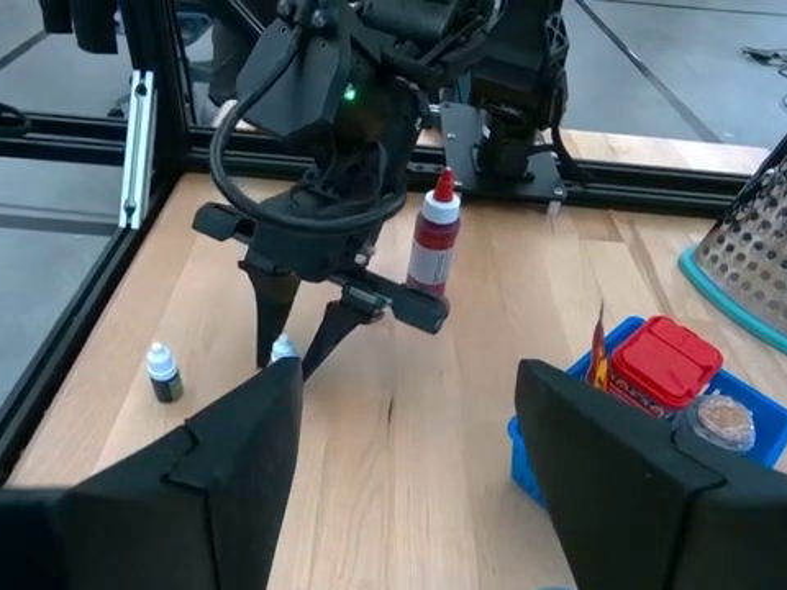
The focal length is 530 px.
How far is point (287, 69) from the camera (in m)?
0.275
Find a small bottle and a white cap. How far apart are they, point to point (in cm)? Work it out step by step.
Small bottle: at (438, 223), depth ~ 40.7 cm
White cap: at (161, 363), depth ~ 34.8 cm
Difference across the image ~ 21.4 cm
Depth difference = 40.7 - 34.8 = 5.9 cm
Straight-line distance = sqrt(difference across the image**2 + depth difference**2) = sqrt(21.4**2 + 5.9**2) = 22.2 cm
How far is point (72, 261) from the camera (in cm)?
173.2
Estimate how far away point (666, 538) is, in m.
0.062
